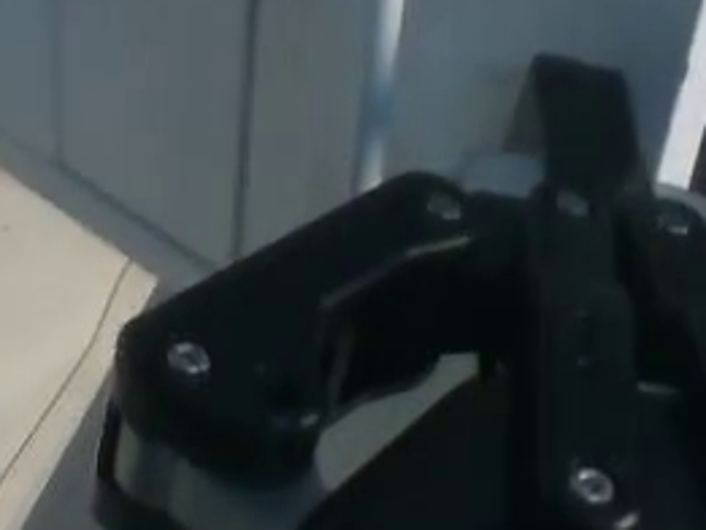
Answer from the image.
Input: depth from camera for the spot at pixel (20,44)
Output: 0.491 m, roughly.
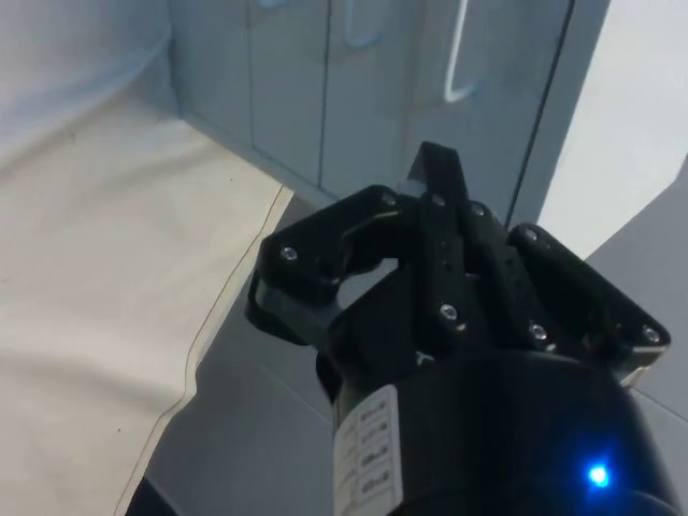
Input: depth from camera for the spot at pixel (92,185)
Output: 0.550 m, roughly.
